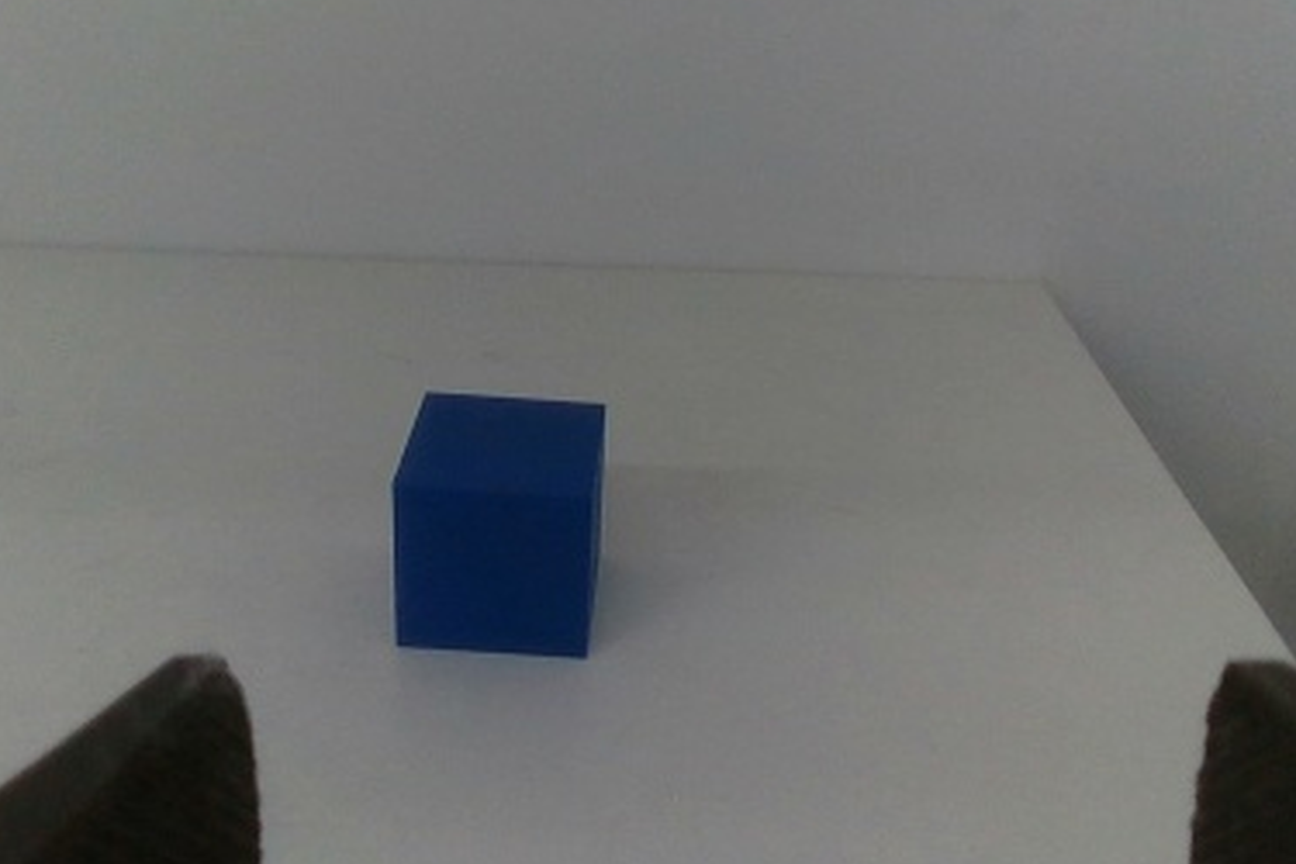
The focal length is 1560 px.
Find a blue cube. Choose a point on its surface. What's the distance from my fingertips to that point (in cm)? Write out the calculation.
Where the fingertips would meet: at (740, 759), depth ≈ 11.9 cm
Blue cube: at (499, 527), depth ≈ 39.6 cm
Ahead = object depth - fingertip depth = 39.6 - 11.9 = 27.7 cm
Right of the fingertips ≈ -4.6 cm
Down from the fingertips ≈ 1.5 cm
Total distance = sqrt(ahead^2 + right^2 + down^2) = sqrt(27.7^2 + (-4.6)^2 + 1.5^2) = 28.1 cm
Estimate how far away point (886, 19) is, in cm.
62.9
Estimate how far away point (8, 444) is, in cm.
49.2
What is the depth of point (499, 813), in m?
0.363
